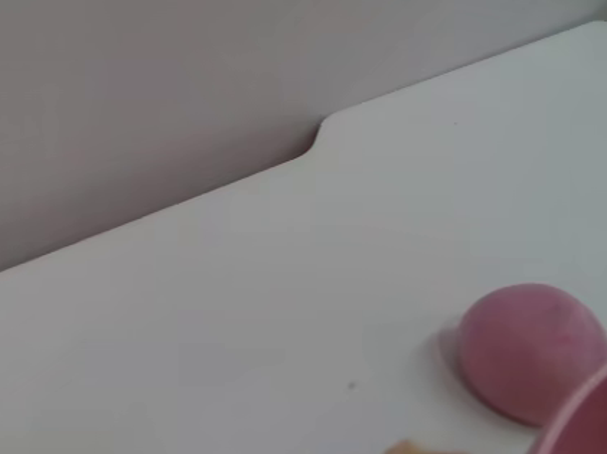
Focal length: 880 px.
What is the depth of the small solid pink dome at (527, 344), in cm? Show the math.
Actual span ≈ 5.9 cm
Opposite edges: (479, 394), (572, 299)
Span in the image = √((572 − 479)² + (394 − 299)²) = 133 px
Depth = focal length × actual span ÷ span in the image = 880 × 5.9 ÷ 133 = 39.0 cm
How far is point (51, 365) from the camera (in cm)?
36.1
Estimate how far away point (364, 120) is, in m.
0.567
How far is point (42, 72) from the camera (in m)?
0.377
